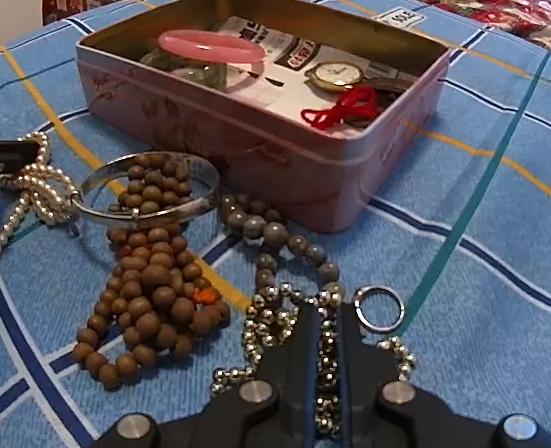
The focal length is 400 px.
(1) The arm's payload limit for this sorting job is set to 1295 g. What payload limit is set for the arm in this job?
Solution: The payload limit is set to 1295 g.
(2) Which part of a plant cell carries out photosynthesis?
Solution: Photosynthesis takes place in the chloroplasts.
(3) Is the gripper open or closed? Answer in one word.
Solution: Closed
(4) Does the point at <106, 353> fall at a range of less than 20 centimeters from the camera? Return a boolean.
Solution: true
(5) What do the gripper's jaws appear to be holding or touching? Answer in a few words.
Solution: A string of shiny metallic beads
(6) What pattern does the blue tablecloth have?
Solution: It has a plaid pattern of crossing yellow, teal, white and dark blue stripes.
